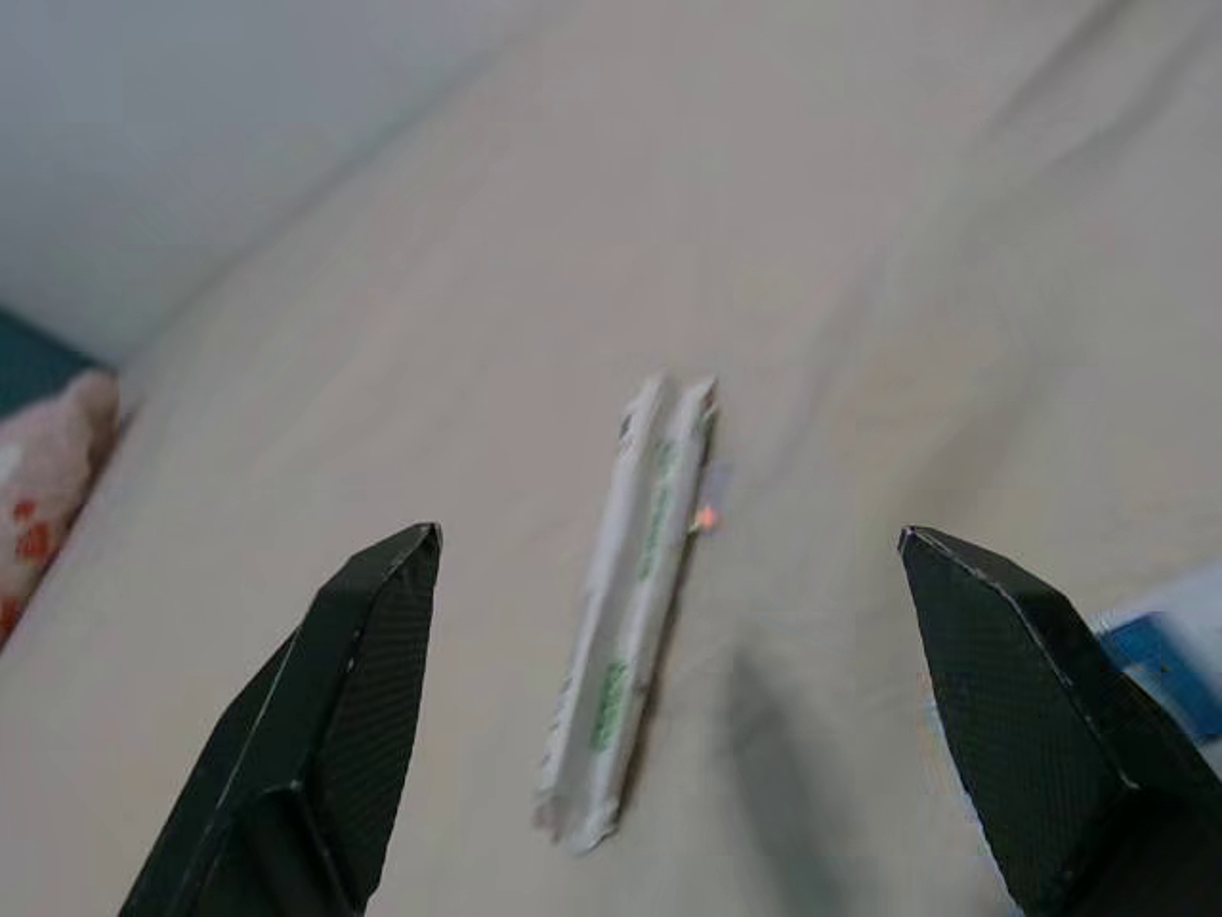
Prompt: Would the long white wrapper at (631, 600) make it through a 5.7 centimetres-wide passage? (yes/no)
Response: Yes

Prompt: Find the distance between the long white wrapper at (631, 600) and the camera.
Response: 0.216 metres

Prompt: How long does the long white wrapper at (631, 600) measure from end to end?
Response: 0.144 metres

